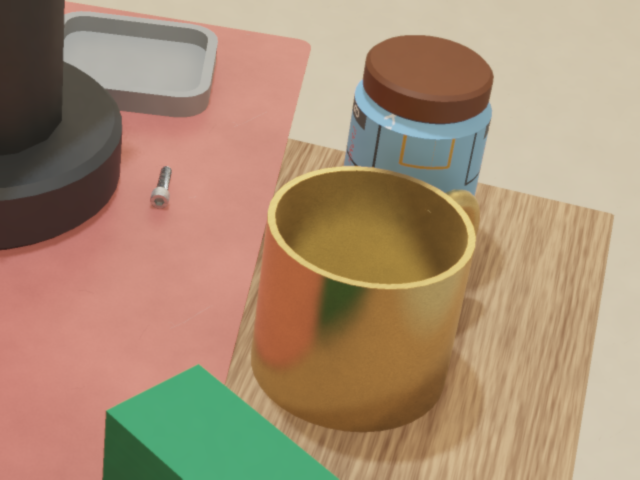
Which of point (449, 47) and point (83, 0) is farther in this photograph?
point (83, 0)

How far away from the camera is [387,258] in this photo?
0.701 metres

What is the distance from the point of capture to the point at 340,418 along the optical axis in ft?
2.131

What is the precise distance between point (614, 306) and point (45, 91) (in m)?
1.642

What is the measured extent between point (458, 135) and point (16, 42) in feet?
0.662

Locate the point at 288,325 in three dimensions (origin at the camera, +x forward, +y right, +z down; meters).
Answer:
(0.636, -0.013, 0.035)

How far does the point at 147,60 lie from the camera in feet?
2.874

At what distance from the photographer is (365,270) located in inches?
27.87

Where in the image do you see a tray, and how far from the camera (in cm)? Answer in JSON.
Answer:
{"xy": [144, 61], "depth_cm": 87.5}

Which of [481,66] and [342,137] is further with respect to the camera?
[342,137]

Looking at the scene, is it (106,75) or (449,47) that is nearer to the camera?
(449,47)

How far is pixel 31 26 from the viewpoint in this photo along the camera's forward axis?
2.282 ft

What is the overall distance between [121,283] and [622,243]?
69.69 inches

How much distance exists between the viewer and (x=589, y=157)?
259.0 centimetres

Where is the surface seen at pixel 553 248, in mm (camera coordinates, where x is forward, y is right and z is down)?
(781, 117, 4)

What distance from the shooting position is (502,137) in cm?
260.9

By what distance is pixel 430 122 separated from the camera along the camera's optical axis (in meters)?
0.694

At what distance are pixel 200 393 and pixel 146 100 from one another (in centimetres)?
28.8
